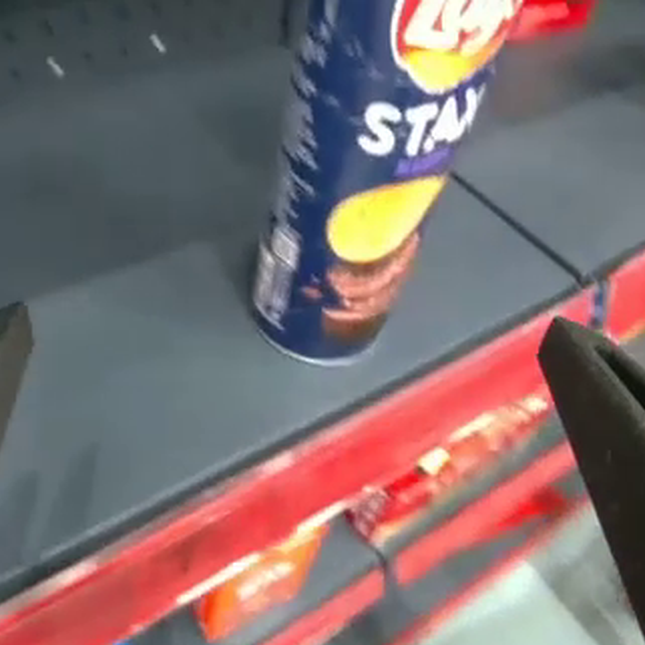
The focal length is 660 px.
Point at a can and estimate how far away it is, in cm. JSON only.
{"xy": [390, 69], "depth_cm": 19.6}
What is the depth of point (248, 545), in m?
0.28
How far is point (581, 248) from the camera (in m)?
0.35
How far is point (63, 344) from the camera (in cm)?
29.6
